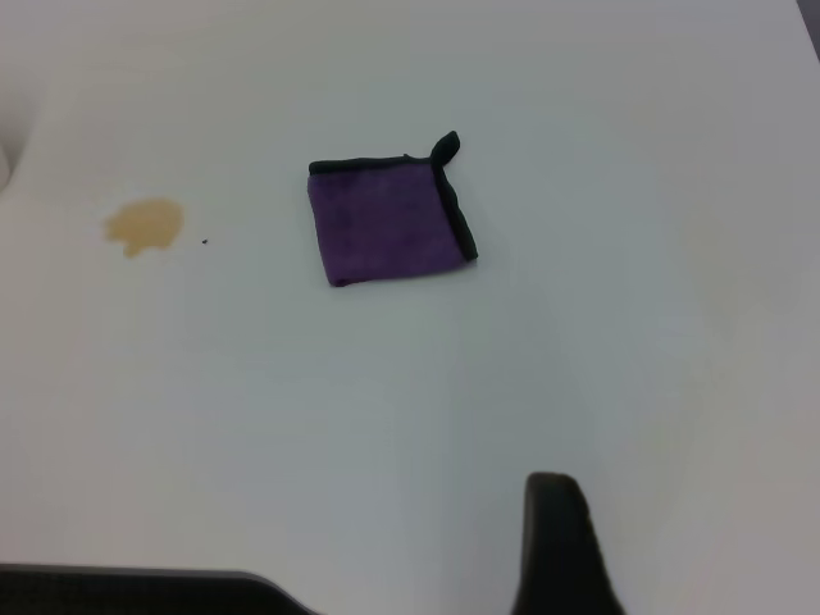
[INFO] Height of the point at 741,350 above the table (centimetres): 0.0
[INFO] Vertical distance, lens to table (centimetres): 47.1
